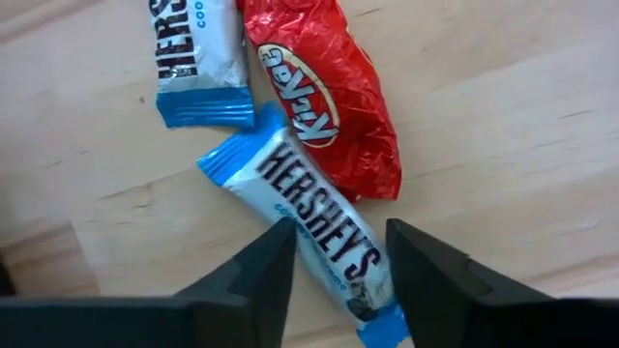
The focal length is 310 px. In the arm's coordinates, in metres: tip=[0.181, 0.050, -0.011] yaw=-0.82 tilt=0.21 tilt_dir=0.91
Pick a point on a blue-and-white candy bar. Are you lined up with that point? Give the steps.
Blue-and-white candy bar: pixel (309, 207)
Where the gripper would land: (341, 231)
Error right in the image ~ -0.011 m
Error up in the image ~ 0.010 m
Image right, in the arm's axes = (cos(yaw), sin(yaw)) = (cos(-0.82), sin(-0.82)) = (0.682, -0.731)
Image up, in the arm's axes = (-sin(yaw), cos(yaw)) = (0.731, 0.682)
Move = error right * image right + error up * image up = -0.011 * (0.682, -0.731) + 0.010 * (0.731, 0.682) = (0.000, 0.015) m
New position = tip + move = (0.181, 0.050) + (0.000, 0.015) = (0.181, 0.065) m
Length of the move = sqrt(0.000**2 + 0.015**2) = 0.015 m
Lined up (within 0.02 m)? 0.015 < 0.02, so yes
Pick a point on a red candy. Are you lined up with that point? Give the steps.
Red candy: pixel (324, 97)
Where the gripper would land: (341, 231)
Error right in the image ~ -0.006 m
Error up in the image ~ 0.044 m
Image right, in the arm's axes = (cos(yaw), sin(yaw)) = (cos(-0.82), sin(-0.82)) = (0.682, -0.731)
Image up, in the arm's axes = (-sin(yaw), cos(yaw)) = (0.731, 0.682)
Move = error right * image right + error up * image up = -0.006 * (0.682, -0.731) + 0.044 * (0.731, 0.682) = (0.028, 0.034) m
New position = tip + move = (0.181, 0.050) + (0.028, 0.034) = (0.209, 0.084) m
Length of the move = sqrt(0.028**2 + 0.034**2) = 0.044 m
Lined up (within 0.02 m)? 0.044 >= 0.02, so no
